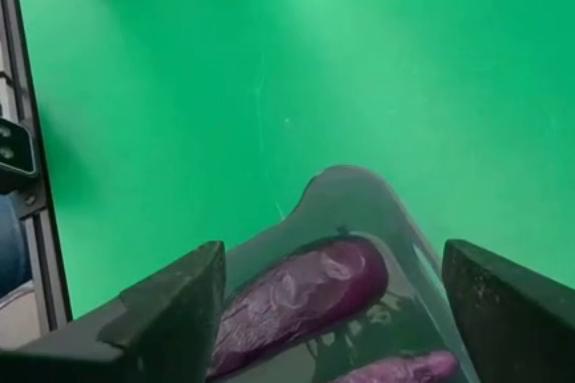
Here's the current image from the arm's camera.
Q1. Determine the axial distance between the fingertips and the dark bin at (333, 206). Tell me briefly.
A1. Approx. 9.4 cm.

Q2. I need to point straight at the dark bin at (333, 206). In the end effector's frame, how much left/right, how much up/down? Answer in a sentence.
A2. Move 0.3 cm right and 2.6 cm down.

